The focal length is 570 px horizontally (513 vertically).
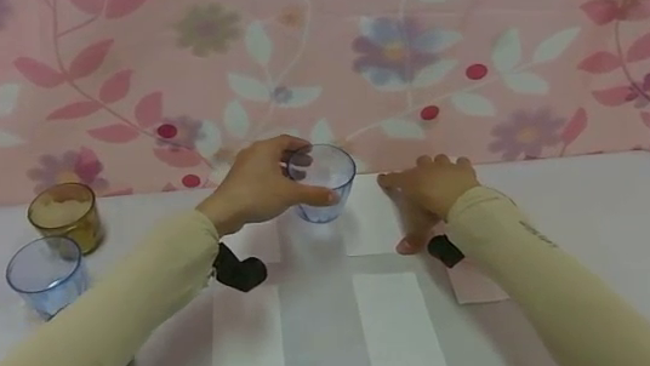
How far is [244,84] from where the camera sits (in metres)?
0.644

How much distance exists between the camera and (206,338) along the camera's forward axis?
1.983 feet

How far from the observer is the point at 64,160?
692 mm

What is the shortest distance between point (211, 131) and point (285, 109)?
97 mm

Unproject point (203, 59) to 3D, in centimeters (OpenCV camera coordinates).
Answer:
(-13.6, -15.2, 61.1)

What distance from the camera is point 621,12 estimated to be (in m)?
0.638

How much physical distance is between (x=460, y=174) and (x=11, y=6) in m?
0.499

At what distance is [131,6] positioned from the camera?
20.18 inches

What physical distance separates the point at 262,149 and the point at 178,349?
23.7 cm

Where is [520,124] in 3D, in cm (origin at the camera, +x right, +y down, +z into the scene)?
(24.6, -8.4, 73.7)

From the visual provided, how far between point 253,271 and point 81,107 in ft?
0.974

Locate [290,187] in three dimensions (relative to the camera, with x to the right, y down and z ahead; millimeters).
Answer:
(-32, 3, 533)

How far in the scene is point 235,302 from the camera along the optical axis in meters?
0.631

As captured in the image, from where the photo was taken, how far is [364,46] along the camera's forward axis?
2.036 feet

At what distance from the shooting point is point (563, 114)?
2.405ft

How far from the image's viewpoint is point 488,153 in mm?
765
